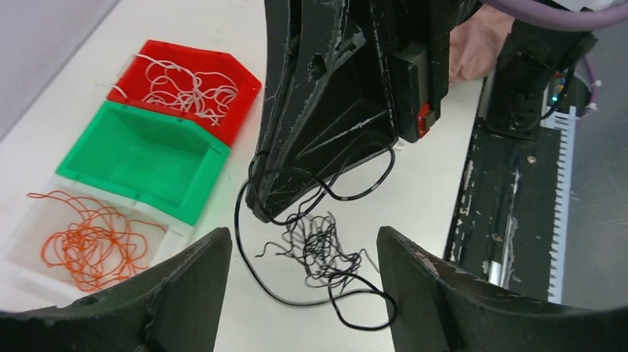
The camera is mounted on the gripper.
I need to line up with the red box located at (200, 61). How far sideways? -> left: 0.154 m
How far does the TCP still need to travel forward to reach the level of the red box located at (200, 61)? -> 0.389 m
